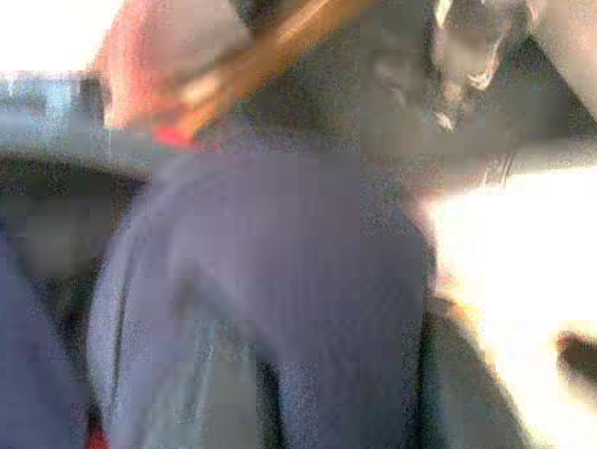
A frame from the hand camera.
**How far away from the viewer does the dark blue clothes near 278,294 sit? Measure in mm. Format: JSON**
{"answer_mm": 69}

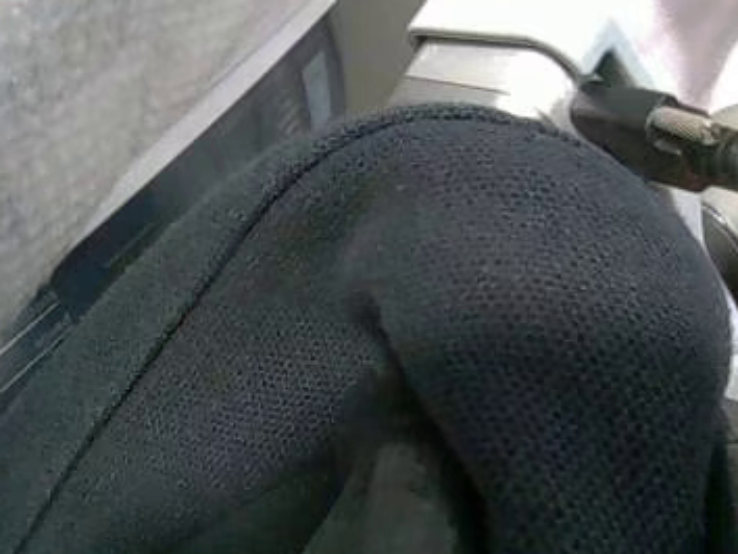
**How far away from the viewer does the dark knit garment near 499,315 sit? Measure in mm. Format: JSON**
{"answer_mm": 69}

